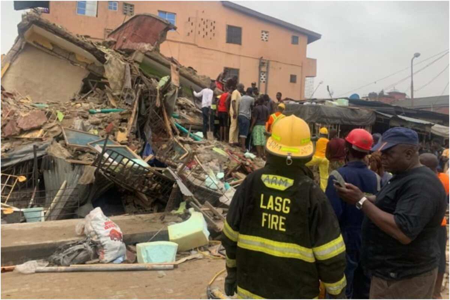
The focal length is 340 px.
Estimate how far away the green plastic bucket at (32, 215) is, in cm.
562.9
